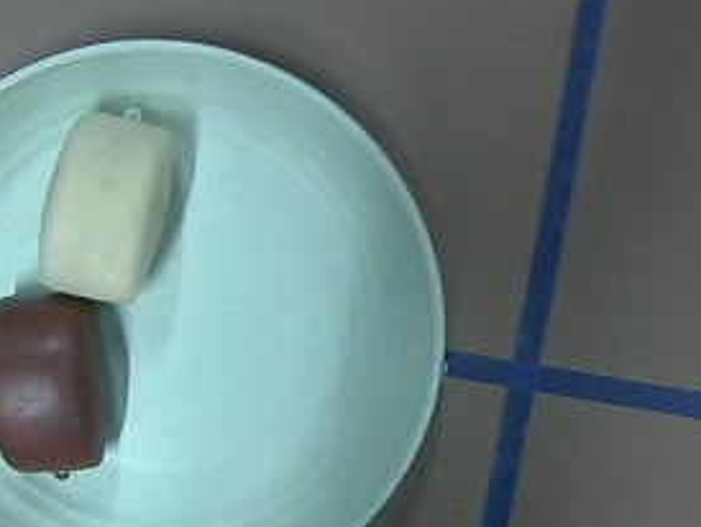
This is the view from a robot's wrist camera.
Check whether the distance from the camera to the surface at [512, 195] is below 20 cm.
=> No.
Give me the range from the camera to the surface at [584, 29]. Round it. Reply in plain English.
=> The surface at [584, 29] lies at roughly 41 cm from the camera.
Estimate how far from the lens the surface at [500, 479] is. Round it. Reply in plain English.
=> The camera is separated from the surface at [500, 479] by 43 cm.
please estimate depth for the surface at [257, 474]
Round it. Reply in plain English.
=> Along the camera's viewing axis, the surface at [257, 474] is 42 cm out.
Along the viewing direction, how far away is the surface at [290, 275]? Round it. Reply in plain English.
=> The surface at [290, 275] has a depth from the camera of 41 cm.
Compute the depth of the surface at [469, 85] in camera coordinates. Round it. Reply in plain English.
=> The estimated depth of the surface at [469, 85] from the camera is 41 cm.
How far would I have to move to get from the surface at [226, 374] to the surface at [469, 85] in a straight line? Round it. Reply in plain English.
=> The distance separating the surface at [226, 374] and the surface at [469, 85] is roughly 13 cm.
